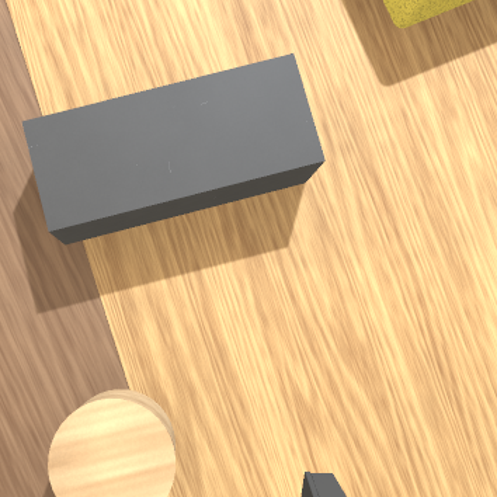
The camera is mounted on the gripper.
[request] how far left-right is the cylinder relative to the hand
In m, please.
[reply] 0.006 m left
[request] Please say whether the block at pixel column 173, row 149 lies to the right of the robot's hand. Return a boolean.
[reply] true
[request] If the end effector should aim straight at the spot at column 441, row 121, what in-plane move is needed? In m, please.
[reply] 0.128 m right, 0.079 m up
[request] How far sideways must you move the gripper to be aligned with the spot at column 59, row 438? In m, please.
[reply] 0.024 m left
